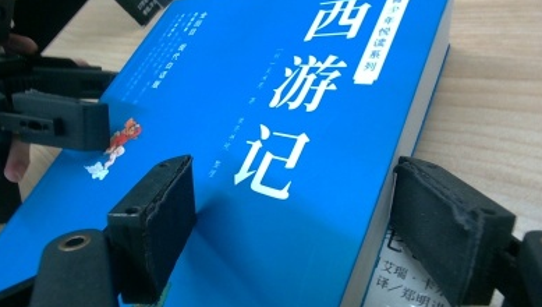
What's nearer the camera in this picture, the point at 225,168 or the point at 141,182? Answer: The point at 141,182.
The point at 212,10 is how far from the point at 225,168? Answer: 11.5 cm.
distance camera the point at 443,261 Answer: 6.9 cm.
